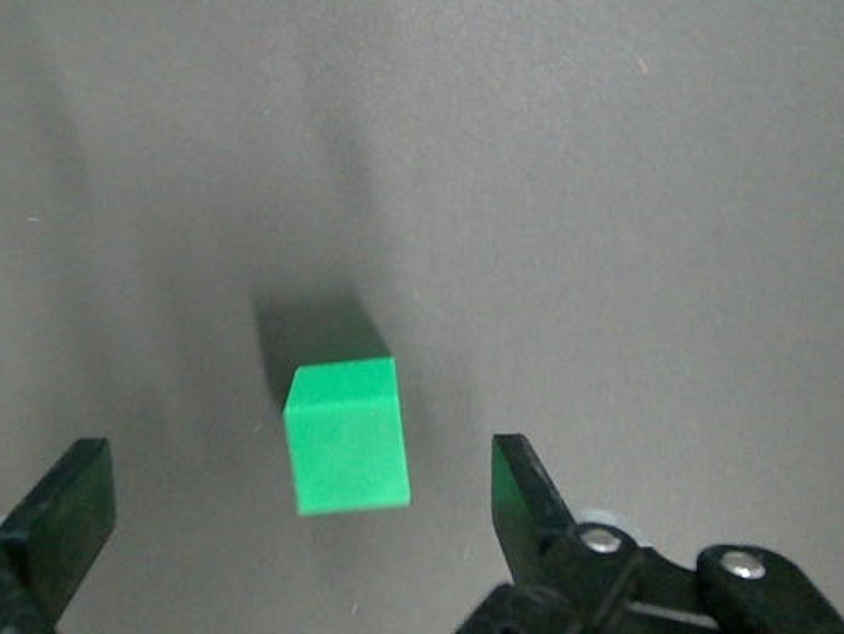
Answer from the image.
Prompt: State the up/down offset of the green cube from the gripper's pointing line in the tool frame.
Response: up 0.004 m

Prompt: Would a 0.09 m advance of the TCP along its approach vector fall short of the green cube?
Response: no

